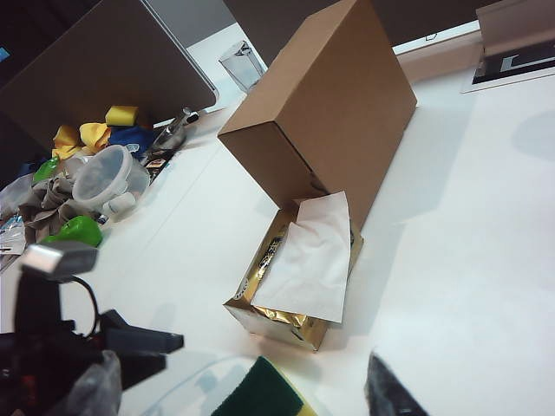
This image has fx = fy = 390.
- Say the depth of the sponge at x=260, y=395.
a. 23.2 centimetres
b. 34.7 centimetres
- b.
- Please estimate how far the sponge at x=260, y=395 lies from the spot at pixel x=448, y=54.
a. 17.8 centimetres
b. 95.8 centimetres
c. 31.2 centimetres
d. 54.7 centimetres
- d.
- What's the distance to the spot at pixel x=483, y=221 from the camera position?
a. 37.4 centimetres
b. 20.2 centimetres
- a.
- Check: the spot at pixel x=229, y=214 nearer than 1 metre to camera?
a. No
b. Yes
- b.
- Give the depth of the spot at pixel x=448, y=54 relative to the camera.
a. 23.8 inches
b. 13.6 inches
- a.
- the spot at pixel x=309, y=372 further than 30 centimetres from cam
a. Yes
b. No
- a.
